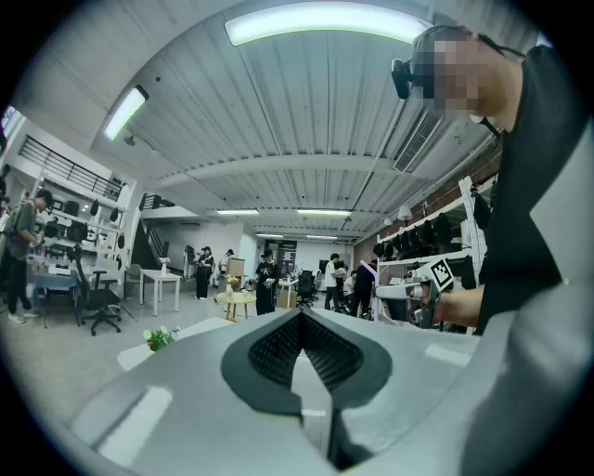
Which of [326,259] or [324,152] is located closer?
[324,152]

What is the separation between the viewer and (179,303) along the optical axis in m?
2.573

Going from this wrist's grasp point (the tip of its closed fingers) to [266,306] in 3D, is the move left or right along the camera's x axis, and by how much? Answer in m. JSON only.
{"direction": "left", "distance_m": 0.548}

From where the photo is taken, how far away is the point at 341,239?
503.6cm

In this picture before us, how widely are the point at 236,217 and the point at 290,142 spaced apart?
3.516 metres

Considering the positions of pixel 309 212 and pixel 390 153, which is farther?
pixel 309 212

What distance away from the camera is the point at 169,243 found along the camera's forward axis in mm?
4563

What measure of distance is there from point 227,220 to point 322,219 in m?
3.375

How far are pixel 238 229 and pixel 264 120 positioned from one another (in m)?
3.967

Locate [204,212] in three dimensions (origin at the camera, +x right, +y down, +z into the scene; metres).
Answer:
(-3.266, -0.933, 4.299)

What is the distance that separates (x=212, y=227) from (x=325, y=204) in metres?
4.196

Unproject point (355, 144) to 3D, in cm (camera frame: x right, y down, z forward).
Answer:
(78.1, -129.8, 163.3)

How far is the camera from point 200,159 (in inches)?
79.27

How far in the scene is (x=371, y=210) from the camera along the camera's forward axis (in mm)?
3606

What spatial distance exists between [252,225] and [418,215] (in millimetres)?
5010

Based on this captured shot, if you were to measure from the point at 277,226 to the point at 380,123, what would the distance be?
4.307 meters

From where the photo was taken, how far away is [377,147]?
5.260 feet

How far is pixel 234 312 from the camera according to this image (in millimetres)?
2014

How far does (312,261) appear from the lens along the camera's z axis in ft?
16.361

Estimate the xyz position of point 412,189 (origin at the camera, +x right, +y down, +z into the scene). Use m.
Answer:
(2.338, -1.032, 2.337)

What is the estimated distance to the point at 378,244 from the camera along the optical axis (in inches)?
97.71

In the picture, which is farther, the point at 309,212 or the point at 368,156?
the point at 309,212

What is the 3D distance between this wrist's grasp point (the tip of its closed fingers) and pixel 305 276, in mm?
4111

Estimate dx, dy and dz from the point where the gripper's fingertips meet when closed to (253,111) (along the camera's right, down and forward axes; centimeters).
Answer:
(-52.0, -151.5, 112.0)

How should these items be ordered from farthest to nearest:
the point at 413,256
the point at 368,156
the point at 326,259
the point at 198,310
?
the point at 326,259, the point at 198,310, the point at 368,156, the point at 413,256

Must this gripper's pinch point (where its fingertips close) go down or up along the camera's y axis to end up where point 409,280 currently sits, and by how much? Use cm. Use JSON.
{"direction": "down", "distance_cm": 4.6}

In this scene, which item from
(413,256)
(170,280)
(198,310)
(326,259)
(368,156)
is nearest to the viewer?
(413,256)
